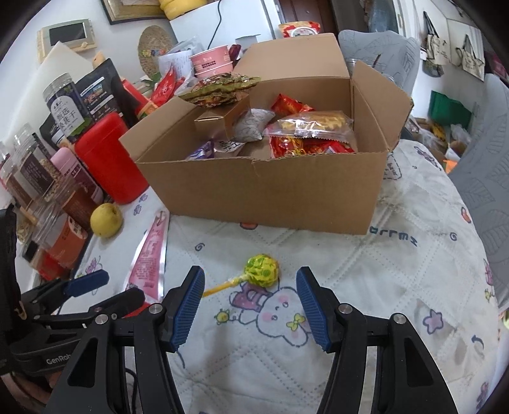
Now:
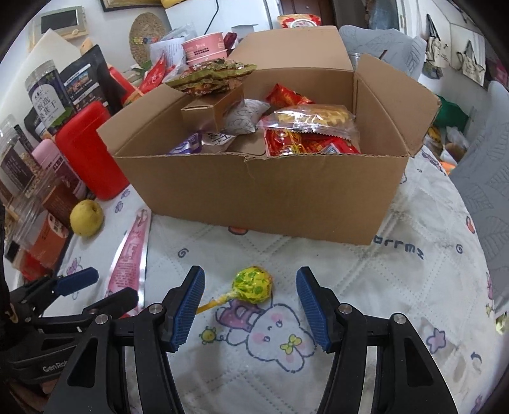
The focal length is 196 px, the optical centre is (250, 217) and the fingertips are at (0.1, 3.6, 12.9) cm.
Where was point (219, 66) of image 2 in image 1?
[226, 80]
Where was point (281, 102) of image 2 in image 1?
[284, 111]
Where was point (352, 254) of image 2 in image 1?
[349, 243]
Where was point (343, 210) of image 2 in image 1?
[337, 202]
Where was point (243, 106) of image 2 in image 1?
[250, 115]
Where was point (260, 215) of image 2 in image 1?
[267, 210]
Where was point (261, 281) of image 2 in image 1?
[269, 265]
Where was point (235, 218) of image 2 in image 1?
[245, 214]
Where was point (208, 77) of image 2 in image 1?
[217, 91]
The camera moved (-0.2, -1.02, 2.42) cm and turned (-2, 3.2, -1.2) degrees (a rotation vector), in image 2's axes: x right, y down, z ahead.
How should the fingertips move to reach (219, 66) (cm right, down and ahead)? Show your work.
In image 1: (226, 80)
Lens distortion: too large to triangulate
Estimated depth ≈ 17.5 cm
Right of the camera ≈ -3.6 cm
Down from the camera ≈ -17.3 cm
Offset = (right, down, depth) − fingertips = (-3.6, -17.3, 17.5) − (0.1, 3.6, 12.9) = (-3.7, -20.9, 4.6) cm
Would closing now pinch that exact spot? no
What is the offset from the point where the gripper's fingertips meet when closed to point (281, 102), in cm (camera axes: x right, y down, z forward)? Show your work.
In image 1: (284, 111)
Lens distortion: too large to triangulate
Estimated depth ≈ 24.4 cm
Right of the camera ≈ 4.4 cm
Down from the camera ≈ -16.4 cm
Offset = (right, down, depth) − fingertips = (4.4, -16.4, 24.4) − (0.1, 3.6, 12.9) = (4.3, -20.0, 11.5) cm
Would closing now pinch that exact spot? no
